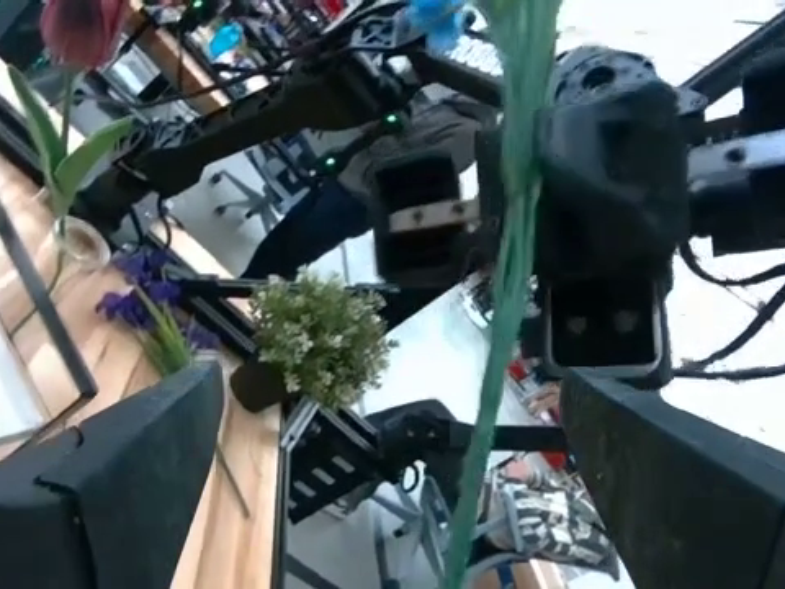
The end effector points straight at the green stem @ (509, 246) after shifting 31 millimeters to the right and 21 millimeters up.
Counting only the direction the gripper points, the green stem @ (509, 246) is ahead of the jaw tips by 38 millimeters.
